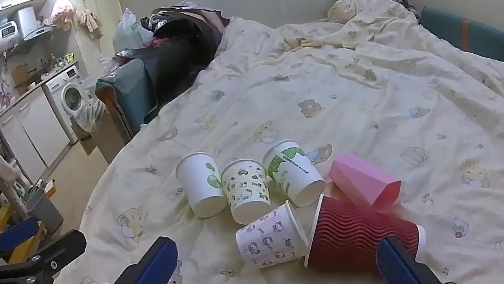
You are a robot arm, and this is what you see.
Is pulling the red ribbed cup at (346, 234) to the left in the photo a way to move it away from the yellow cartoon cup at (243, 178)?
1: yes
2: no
2: no
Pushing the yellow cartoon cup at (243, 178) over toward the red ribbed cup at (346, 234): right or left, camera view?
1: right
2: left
1: right
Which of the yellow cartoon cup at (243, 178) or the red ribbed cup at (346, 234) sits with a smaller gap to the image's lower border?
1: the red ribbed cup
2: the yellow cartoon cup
1: the red ribbed cup
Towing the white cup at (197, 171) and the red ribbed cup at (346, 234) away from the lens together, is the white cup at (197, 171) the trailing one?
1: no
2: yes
1: no
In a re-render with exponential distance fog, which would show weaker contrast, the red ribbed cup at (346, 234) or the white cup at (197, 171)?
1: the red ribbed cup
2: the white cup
2: the white cup
